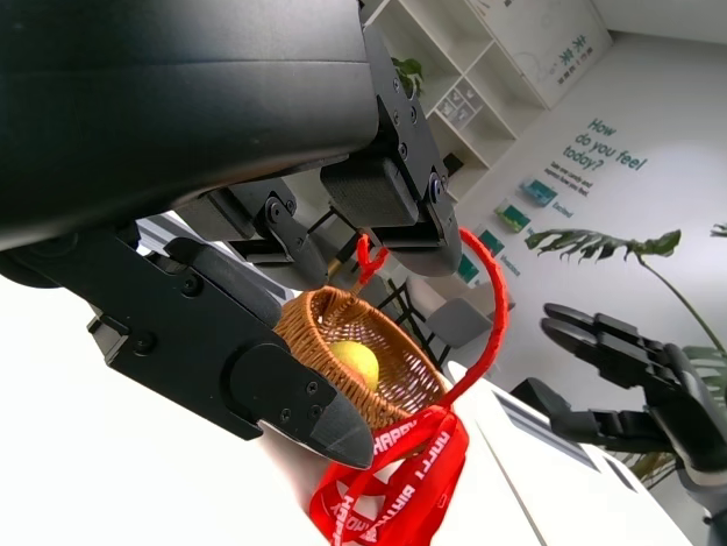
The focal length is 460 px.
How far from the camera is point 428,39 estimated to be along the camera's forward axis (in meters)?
3.588

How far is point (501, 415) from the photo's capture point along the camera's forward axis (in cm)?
82.8

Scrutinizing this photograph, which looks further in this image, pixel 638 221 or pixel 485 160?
pixel 485 160

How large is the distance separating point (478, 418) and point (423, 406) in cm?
32.2

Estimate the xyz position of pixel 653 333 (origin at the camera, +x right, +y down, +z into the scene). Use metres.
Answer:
(1.613, 0.338, 2.523)

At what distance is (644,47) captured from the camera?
11.157 ft

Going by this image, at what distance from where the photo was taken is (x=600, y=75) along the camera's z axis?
11.818 feet

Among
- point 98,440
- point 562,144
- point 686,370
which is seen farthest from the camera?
point 562,144

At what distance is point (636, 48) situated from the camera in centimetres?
345.2

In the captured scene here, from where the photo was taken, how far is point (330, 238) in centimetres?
406.0

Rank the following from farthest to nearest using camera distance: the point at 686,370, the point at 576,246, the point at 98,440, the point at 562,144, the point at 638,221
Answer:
the point at 562,144 → the point at 638,221 → the point at 576,246 → the point at 686,370 → the point at 98,440

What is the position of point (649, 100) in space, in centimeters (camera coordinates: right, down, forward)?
(201.3, -121.3, 317.1)

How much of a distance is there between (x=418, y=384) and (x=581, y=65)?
4.119 metres

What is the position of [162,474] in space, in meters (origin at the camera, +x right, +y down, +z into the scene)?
(-0.123, 0.123, 0.282)

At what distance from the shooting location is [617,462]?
3.995 feet

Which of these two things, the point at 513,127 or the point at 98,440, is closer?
the point at 98,440

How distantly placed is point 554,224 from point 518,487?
2990 mm

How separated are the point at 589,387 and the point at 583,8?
9.473 feet

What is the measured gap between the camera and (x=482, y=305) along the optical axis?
10.089ft

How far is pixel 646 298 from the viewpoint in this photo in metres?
2.628

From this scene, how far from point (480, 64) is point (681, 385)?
4.003 meters

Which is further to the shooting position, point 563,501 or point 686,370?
point 563,501

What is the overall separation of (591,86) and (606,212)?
4.075 ft
